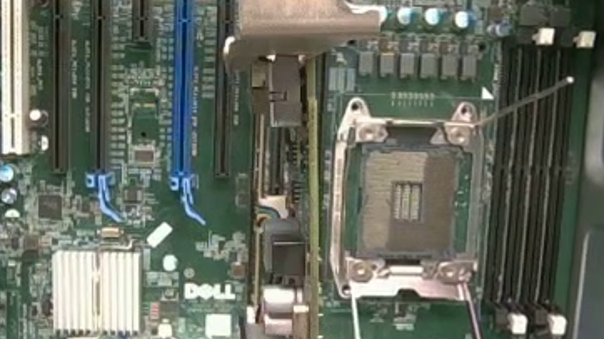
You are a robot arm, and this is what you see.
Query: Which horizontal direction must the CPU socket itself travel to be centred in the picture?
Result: Left.
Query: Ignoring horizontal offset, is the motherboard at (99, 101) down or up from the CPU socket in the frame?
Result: Up.
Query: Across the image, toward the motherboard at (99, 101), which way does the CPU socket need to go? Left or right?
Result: Left.
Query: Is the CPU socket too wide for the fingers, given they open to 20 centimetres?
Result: Nope.
